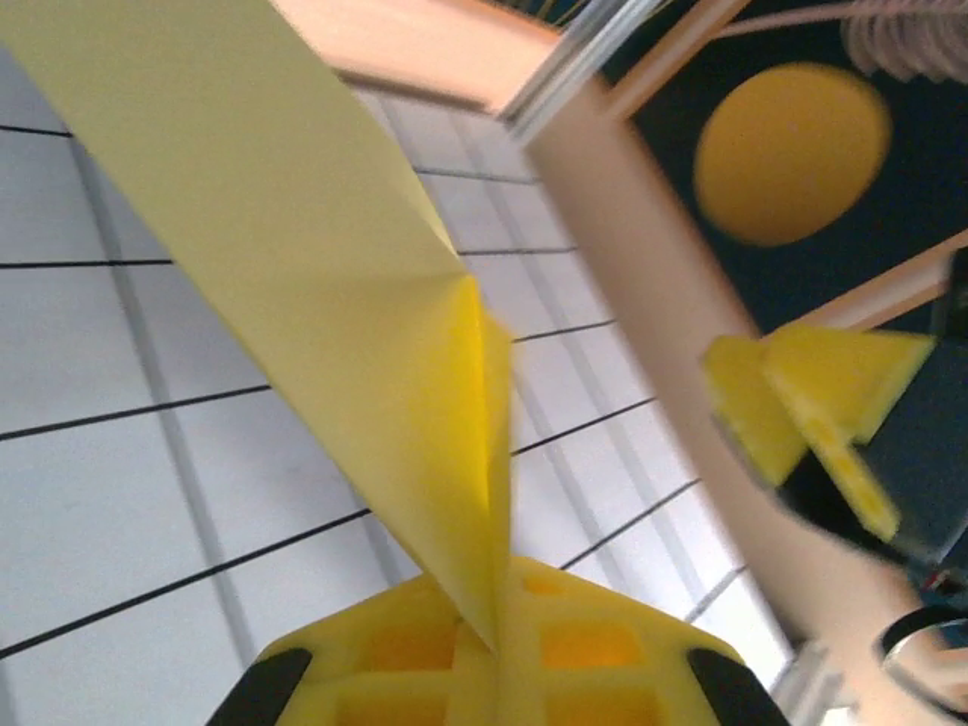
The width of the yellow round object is 18.0 cm.
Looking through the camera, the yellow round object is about 61.9 cm away.
